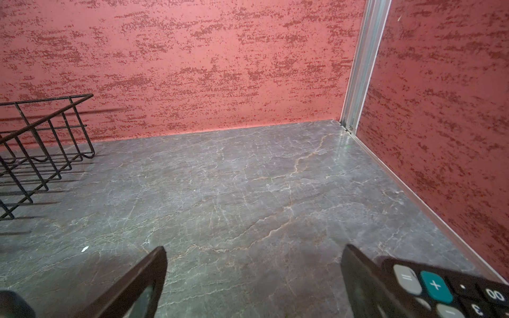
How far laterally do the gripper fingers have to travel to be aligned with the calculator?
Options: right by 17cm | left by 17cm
right by 17cm

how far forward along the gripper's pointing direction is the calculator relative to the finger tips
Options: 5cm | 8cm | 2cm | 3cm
3cm

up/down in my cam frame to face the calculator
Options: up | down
down

